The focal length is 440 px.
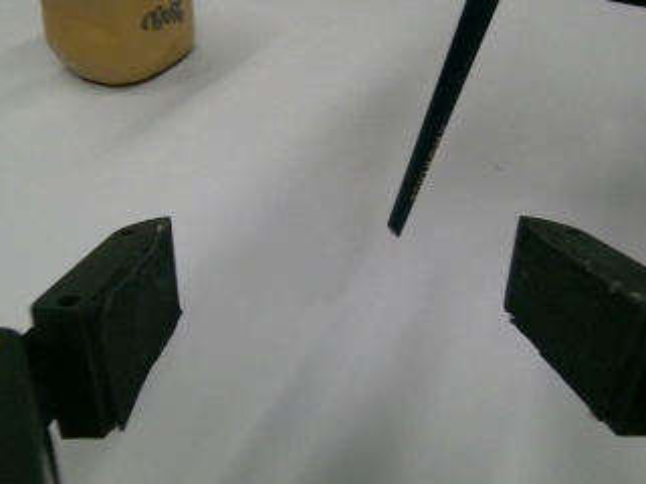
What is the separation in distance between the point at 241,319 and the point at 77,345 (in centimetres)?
9.2

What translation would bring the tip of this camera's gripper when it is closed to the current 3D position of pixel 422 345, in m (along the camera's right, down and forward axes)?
(0.028, 0.034, 0.043)

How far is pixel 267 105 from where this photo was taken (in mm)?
245

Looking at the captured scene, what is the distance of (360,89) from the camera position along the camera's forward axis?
0.263m

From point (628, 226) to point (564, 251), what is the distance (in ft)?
0.482

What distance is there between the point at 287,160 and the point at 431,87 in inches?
4.50

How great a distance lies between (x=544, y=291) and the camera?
0.092 m

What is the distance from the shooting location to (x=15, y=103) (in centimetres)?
23.1

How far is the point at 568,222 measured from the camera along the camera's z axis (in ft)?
0.655

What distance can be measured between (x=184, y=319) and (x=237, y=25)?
23.9 centimetres

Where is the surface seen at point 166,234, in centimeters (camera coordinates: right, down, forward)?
(-3.4, -0.2, 9.3)

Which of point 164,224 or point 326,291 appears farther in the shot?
point 326,291

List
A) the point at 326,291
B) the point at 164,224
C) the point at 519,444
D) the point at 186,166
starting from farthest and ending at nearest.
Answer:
1. the point at 186,166
2. the point at 326,291
3. the point at 519,444
4. the point at 164,224

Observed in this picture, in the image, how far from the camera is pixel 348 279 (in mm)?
171

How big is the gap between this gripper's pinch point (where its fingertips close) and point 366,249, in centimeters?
7.1

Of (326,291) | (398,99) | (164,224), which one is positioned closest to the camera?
(164,224)

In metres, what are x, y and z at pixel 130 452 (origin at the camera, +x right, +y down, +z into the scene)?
(-0.056, 0.061, 0.125)

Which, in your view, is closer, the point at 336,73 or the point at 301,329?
the point at 301,329

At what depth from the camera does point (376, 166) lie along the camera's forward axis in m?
0.217

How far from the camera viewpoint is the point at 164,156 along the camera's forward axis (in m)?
0.211

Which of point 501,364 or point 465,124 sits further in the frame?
point 465,124

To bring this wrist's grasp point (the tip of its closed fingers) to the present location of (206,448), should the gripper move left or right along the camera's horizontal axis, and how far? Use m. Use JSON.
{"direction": "left", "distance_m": 0.041}

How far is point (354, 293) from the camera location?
0.167 meters

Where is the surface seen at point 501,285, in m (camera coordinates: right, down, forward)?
(0.070, 0.017, 0.174)

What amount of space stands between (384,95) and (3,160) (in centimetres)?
20.2

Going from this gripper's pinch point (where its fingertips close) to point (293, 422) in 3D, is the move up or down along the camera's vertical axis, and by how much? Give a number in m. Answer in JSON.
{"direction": "down", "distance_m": 0.053}

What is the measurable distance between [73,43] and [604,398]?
0.894 feet
